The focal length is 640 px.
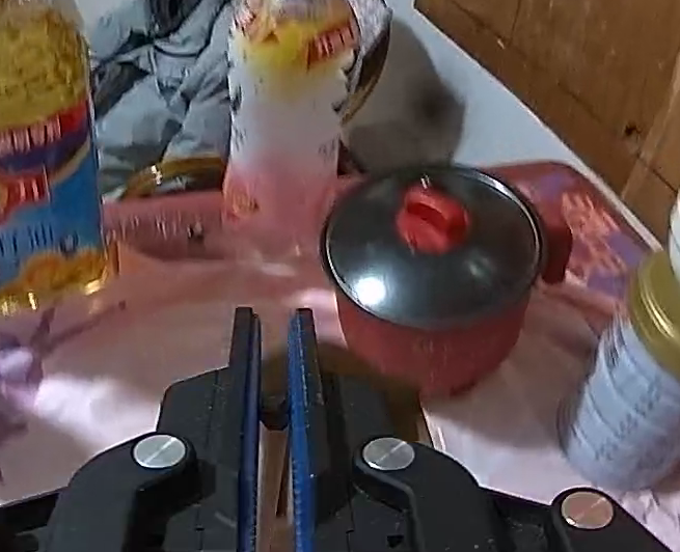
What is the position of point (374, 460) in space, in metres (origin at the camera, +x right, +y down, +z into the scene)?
(0.005, 0.025, 0.084)

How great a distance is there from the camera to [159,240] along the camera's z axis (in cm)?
61.7

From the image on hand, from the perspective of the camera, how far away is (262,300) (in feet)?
1.844

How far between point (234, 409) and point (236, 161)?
0.456m

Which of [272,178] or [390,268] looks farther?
[272,178]

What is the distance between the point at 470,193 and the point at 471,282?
0.090m

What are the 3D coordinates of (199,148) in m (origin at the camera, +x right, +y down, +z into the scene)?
(-0.219, -0.197, 0.970)

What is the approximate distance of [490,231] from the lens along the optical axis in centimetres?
46.7

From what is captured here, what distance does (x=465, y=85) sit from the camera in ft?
3.642

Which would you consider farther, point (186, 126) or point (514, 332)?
point (186, 126)

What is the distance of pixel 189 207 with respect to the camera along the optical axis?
0.660 metres

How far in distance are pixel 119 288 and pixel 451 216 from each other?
0.919 ft

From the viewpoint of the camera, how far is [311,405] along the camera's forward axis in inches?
3.77

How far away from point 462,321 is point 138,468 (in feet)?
1.193

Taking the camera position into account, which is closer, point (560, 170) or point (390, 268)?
point (390, 268)

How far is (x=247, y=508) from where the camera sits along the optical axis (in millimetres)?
78

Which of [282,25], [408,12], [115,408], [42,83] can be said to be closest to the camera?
[42,83]

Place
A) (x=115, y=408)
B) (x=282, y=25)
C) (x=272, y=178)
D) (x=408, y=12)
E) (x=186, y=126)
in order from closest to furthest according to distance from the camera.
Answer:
(x=282, y=25)
(x=115, y=408)
(x=272, y=178)
(x=186, y=126)
(x=408, y=12)

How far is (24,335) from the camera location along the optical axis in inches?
18.99

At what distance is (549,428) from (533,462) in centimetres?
4.0

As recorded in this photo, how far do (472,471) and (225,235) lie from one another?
11.82 inches

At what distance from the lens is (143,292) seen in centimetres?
53.4

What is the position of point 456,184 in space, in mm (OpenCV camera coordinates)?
(94, -72, 504)
